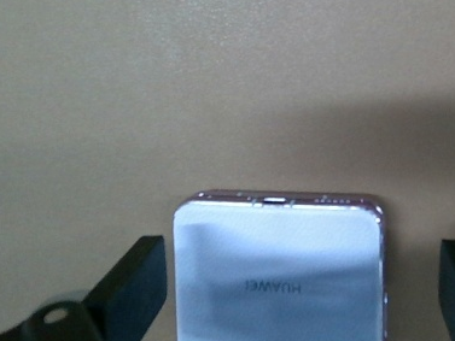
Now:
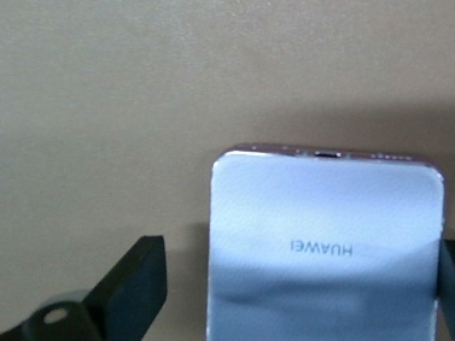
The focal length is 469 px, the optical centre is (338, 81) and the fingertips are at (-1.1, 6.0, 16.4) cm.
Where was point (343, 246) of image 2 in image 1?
[292, 284]
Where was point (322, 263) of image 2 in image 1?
[275, 298]
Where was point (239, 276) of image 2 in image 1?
[203, 314]
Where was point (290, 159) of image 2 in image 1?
[240, 207]
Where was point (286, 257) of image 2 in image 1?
[242, 295]
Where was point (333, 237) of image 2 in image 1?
[282, 276]
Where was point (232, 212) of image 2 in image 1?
[192, 256]
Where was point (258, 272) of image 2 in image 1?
[219, 311]
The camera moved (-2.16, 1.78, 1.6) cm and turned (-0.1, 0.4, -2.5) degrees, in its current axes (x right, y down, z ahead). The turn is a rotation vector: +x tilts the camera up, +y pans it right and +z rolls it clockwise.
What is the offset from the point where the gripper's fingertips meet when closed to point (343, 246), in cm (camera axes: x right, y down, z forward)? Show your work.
Same point in image 1: (292, 284)
Lens distortion: small
With the camera's turn undone = (292, 284) rotated by (0.1, -0.4, 2.5) degrees = (280, 281)
Disparity in x = 280 - 343 = -63 px
Pixels from centre = 280 - 338 = -58 px
Depth = (focal length * move right - pixels from centre * move ahead) / disparity = (469 * (-2.16) - (-58) * 1.6) / (-63) = (-1013.04 - (-92.8)) / (-63) = -920.24 / (-63) = 14.6 cm
Right of the camera = (x - centre x) * depth / focal length = (343 - 338) * 14.6 / 469 = 0.2 cm
Down from the camera = (y - centre y) * depth / focal length = (246 - 81) * 14.6 / 469 = 5.1 cm
From the fingertips = (right, down, depth) - fingertips = (0.2, 5.1, 14.6) - (-1.1, 6.0, 16.4) = (1.3, -0.9, -1.8) cm
Would closing now pinch that exact spot? yes
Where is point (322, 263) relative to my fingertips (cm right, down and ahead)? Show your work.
Same point in image 1: (275, 298)
Lens distortion: small
With the camera's turn undone = (275, 298) rotated by (0.1, -0.4, 2.5) degrees = (262, 294)
Disparity in x = 262 - 322 = -60 px
Pixels from centre = 262 - 338 = -76 px
Depth = (focal length * move right - pixels from centre * move ahead) / disparity = (469 * (-2.16) - (-76) * 1.6) / (-60) = (-1013.04 - (-121.6)) / (-60) = -891.44 / (-60) = 14.9 cm
Right of the camera = (x - centre x) * depth / focal length = (322 - 338) * 14.9 / 469 = -0.5 cm
Down from the camera = (y - centre y) * depth / focal length = (263 - 81) * 14.9 / 469 = 5.8 cm
From the fingertips = (right, down, depth) - fingertips = (-0.5, 5.8, 14.9) - (-1.1, 6.0, 16.4) = (0.6, -0.2, -1.5) cm
Would closing now pinch that exact spot? yes
